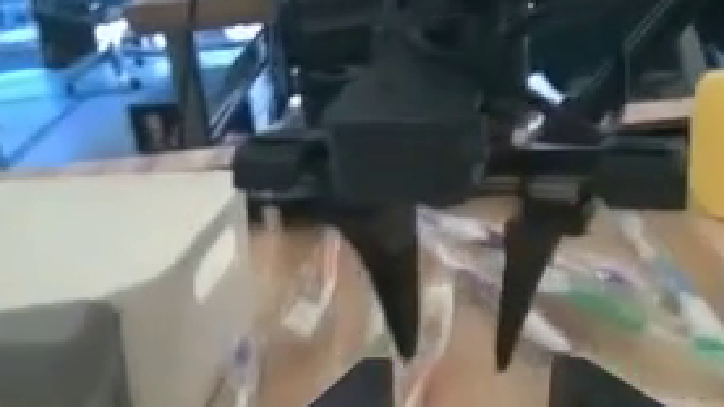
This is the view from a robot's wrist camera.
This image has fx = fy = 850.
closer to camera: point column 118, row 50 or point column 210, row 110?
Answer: point column 210, row 110
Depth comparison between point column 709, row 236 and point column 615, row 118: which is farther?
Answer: point column 615, row 118
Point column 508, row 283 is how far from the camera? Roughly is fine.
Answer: 34 cm
